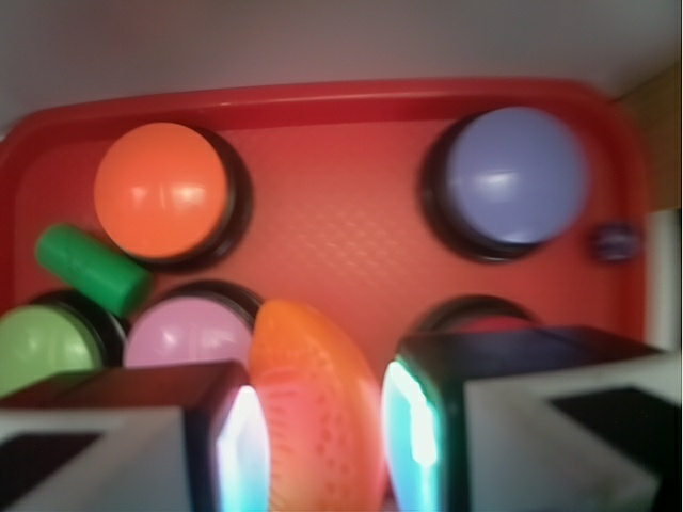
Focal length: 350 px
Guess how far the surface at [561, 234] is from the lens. I'd say 206 millimeters.
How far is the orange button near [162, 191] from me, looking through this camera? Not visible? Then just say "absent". Its depth is about 172 millimeters.
